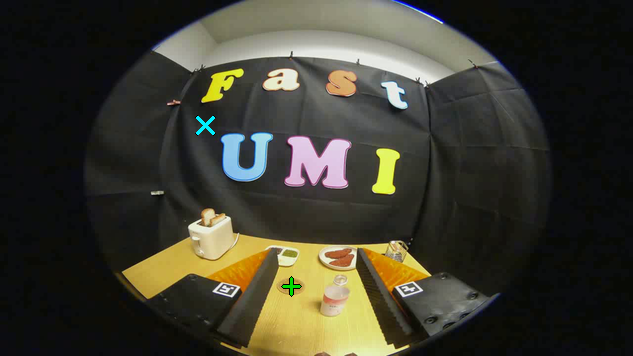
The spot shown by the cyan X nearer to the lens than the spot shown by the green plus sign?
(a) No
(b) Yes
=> (a)
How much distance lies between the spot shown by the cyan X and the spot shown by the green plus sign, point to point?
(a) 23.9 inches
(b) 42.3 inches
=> (b)
